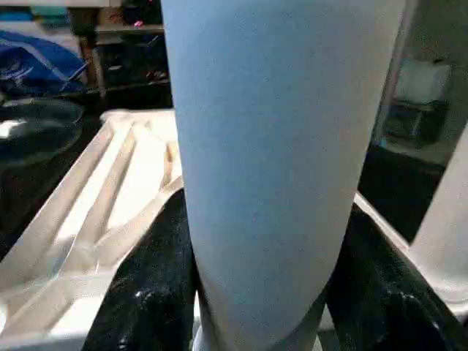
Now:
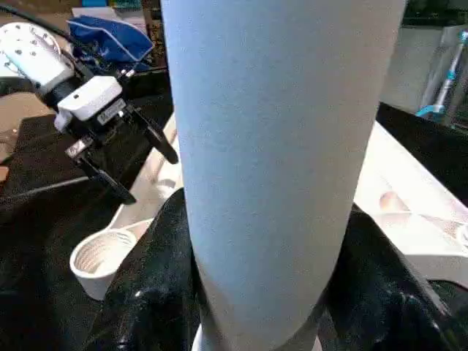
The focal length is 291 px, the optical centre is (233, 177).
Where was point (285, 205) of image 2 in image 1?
moved
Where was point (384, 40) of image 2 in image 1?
on the gripper
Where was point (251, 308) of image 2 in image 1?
moved
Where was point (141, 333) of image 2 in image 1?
on the gripper
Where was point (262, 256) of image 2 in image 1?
moved
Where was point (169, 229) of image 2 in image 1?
on the gripper
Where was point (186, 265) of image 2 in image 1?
on the gripper
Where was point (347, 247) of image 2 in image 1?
on the gripper
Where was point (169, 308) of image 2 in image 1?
on the gripper
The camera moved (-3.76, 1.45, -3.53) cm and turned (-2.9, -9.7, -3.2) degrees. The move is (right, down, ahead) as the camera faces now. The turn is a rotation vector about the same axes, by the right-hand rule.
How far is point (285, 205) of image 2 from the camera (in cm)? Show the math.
In image 1: it moved, so can't triangulate
Depth ≈ 5.5 cm
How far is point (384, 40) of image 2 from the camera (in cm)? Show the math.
In image 1: it moves with the camera, so can't triangulate
Depth ≈ 4.5 cm
